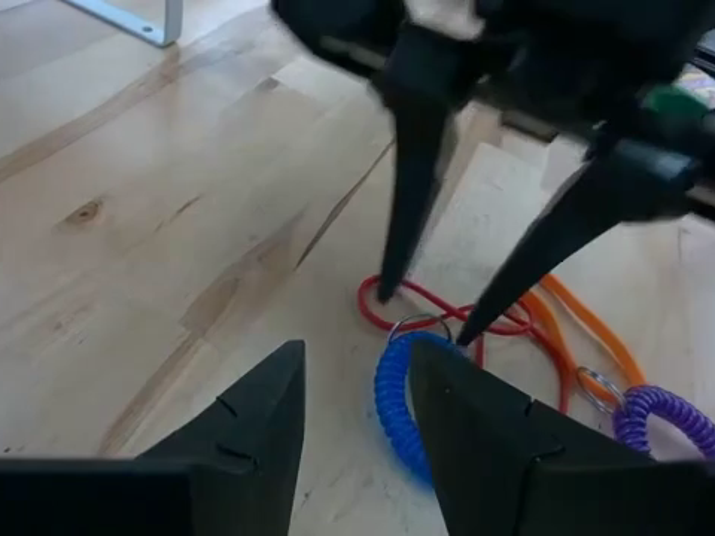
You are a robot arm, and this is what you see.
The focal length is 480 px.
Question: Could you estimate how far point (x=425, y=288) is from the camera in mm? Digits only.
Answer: 217

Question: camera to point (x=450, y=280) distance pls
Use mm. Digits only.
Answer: 224

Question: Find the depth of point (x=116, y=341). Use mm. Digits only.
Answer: 157

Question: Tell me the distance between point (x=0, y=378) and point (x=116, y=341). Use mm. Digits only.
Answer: 35

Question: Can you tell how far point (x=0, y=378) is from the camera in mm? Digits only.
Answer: 138

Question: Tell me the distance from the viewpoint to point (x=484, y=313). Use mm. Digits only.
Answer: 170

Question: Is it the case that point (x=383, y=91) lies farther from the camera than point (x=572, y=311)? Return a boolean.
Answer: false

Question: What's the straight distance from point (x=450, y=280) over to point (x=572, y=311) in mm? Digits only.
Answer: 61

